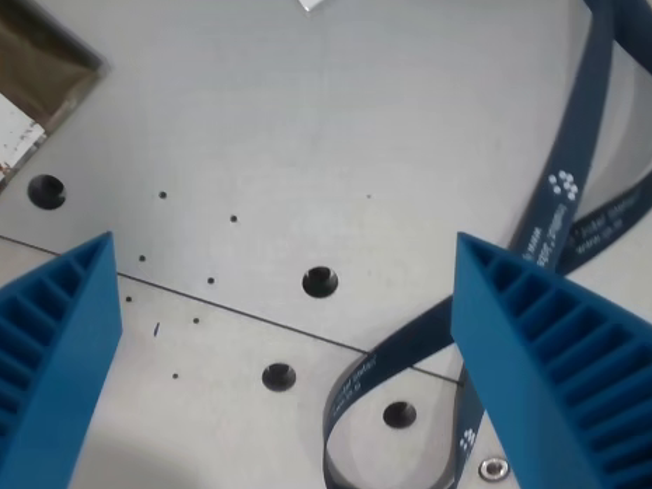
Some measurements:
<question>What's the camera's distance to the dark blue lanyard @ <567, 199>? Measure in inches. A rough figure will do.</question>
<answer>Looks like 16in.</answer>
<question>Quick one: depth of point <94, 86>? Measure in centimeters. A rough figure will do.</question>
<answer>Roughly 38cm.</answer>
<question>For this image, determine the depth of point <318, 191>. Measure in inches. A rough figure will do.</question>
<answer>Somewhere near 16in.</answer>
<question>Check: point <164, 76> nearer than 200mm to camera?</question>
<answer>nope</answer>
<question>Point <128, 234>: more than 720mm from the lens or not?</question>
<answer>nope</answer>
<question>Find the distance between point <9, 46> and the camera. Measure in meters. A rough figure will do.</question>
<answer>Its depth is about 0.37m.</answer>
